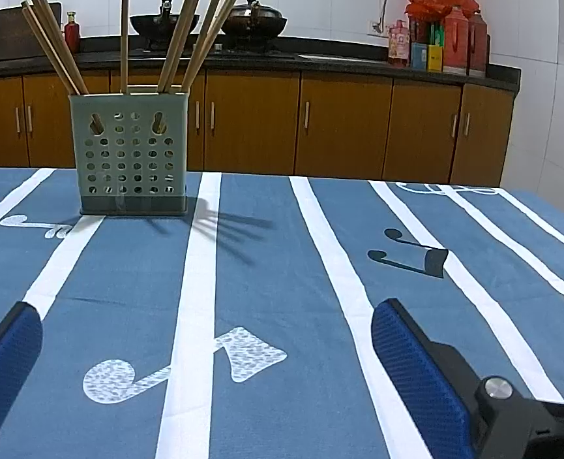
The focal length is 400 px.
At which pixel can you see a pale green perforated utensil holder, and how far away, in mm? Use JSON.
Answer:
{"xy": [130, 158], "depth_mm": 416}

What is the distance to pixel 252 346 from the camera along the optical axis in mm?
277

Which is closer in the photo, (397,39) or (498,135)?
(498,135)

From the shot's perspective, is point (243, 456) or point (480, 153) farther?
point (480, 153)

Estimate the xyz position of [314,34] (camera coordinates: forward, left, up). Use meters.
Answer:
(1.982, -0.209, 1.038)

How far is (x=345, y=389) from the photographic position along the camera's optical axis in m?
0.249

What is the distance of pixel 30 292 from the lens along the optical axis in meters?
0.285

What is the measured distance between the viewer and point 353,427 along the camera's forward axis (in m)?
0.220

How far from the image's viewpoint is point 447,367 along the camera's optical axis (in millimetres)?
87

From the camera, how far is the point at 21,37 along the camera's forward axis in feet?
5.251

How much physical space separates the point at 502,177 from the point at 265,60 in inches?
55.26

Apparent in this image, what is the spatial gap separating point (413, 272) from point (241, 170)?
1.331m

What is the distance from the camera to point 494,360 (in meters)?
0.275

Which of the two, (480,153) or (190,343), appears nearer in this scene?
(190,343)

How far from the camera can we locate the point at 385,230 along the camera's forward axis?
1.568ft

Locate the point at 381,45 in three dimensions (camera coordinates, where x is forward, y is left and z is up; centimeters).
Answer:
(207.2, -60.2, 102.1)

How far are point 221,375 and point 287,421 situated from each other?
0.055 m

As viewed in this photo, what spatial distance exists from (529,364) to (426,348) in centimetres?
25.7
